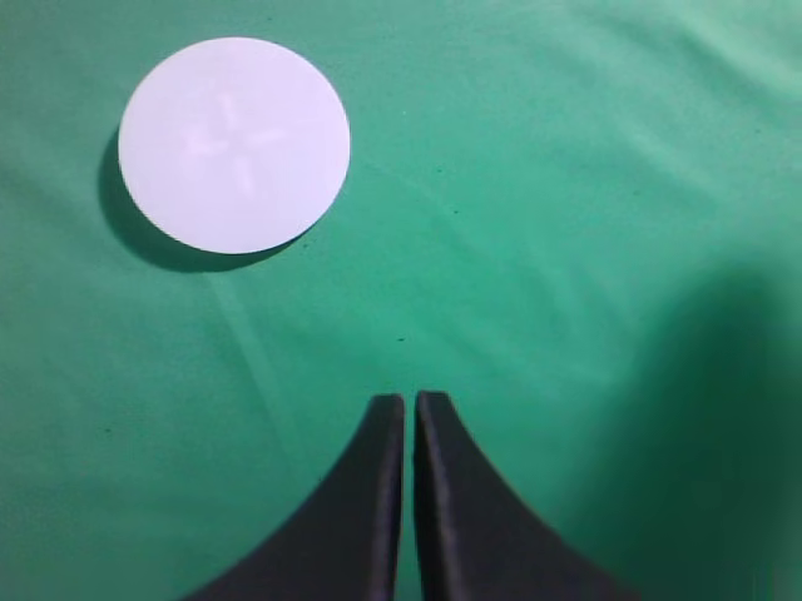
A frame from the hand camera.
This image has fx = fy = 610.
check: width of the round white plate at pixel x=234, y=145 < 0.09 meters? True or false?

false

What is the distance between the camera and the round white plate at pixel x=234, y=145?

Looks like 0.326 meters.

